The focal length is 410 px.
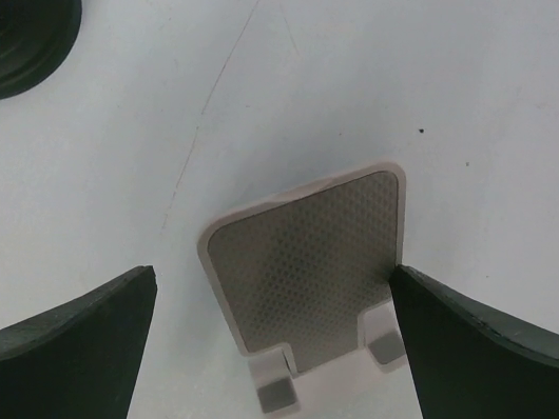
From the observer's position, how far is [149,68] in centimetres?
25.0

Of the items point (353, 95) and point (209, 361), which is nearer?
point (209, 361)

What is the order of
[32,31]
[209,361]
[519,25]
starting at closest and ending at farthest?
1. [209,361]
2. [32,31]
3. [519,25]

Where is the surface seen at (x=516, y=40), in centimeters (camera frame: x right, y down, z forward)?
(14.7, -10.5, 26.0)

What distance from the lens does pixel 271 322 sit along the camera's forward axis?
0.140 meters

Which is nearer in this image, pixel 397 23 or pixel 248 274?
pixel 248 274

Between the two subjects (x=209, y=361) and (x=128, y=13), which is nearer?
(x=209, y=361)

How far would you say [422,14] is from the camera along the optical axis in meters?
0.262

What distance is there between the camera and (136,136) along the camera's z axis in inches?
9.54

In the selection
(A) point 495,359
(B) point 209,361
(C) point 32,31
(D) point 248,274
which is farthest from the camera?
(C) point 32,31

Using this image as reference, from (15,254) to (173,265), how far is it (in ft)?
0.294

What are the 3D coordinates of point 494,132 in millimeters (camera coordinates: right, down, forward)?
(128, -46, 249)

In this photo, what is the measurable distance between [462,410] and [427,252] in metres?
0.149

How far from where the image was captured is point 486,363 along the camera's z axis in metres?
0.082

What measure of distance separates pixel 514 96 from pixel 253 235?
215 millimetres

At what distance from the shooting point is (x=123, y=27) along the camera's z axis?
25.5 cm

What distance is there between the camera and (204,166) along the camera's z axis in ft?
0.787

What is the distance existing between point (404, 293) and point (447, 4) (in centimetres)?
21.2

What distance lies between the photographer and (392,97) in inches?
9.88

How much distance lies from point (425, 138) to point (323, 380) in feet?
0.497

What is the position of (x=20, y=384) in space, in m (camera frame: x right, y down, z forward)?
(-0.046, 0.031, 0.070)

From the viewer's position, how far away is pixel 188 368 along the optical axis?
21.8cm

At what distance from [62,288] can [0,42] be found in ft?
0.476
